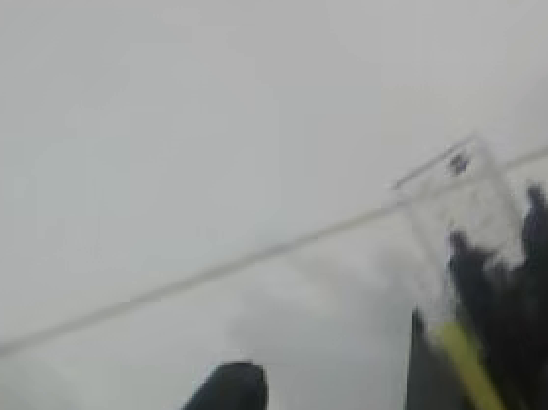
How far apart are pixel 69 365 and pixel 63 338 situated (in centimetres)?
1.2

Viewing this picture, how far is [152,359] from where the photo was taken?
369 mm

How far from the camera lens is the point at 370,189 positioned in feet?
1.34

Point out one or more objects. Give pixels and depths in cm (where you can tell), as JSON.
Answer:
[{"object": "knife", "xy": [476, 395], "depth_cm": 25.0}, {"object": "clear ruler", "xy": [464, 187]}]

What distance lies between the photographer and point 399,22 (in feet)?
1.54

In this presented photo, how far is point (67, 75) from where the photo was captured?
0.46 meters

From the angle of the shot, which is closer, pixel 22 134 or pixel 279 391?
pixel 279 391

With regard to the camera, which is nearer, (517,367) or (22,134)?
(517,367)

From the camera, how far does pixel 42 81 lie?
46.0 centimetres

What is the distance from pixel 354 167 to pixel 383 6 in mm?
105

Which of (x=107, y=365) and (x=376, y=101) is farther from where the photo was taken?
(x=376, y=101)

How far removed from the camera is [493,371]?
0.26 meters

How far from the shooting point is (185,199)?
1.356 ft

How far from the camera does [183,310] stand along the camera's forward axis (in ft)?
1.25

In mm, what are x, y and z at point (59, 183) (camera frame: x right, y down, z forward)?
(-90, -9, 423)

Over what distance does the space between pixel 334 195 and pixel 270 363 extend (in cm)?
8.2

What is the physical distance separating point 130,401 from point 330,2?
22.5 centimetres

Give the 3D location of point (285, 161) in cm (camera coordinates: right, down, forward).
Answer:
(0.5, -1.9, 42.2)
